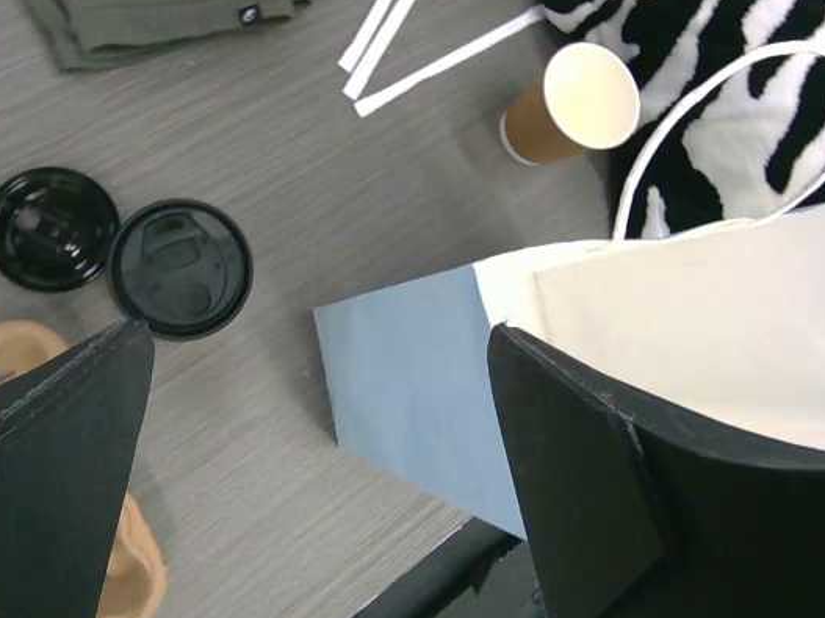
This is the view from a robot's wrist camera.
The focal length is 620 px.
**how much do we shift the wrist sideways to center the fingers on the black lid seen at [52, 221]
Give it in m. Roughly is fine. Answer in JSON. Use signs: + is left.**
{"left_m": 0.20}

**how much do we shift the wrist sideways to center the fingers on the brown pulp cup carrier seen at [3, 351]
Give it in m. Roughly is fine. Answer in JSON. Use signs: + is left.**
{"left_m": 0.21}

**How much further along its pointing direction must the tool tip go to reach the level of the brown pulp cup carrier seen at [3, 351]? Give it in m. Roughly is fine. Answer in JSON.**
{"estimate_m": 0.13}

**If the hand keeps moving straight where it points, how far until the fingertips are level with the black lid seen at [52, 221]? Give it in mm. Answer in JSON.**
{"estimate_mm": 225}

